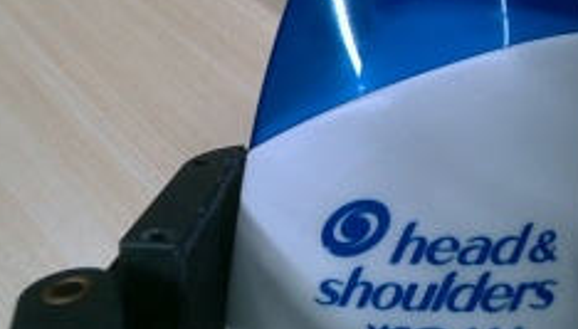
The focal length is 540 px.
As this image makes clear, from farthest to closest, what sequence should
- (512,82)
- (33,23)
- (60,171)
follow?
(33,23), (60,171), (512,82)

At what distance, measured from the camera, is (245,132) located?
180 millimetres

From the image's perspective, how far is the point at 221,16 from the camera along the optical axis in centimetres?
20.1

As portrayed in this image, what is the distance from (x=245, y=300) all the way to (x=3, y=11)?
20.0 cm

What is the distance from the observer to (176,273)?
70mm

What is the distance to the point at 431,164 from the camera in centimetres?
7.2

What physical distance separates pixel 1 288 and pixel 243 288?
130 mm

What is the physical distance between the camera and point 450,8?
71 millimetres

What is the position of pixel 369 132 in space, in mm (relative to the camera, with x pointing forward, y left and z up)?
(75, -11, 5)

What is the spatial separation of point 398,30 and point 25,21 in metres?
0.197

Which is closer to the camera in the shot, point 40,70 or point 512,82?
point 512,82

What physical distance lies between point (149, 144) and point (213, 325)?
11.6 cm

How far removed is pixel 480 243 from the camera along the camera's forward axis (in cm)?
7.2

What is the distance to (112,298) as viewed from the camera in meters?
0.067

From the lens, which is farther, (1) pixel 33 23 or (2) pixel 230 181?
(1) pixel 33 23

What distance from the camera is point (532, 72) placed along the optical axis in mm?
70

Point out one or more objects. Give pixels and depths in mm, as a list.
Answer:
- white shampoo bottle (416, 206): 73 mm

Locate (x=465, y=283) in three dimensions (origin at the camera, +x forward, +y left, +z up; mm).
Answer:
(72, -24, -16)
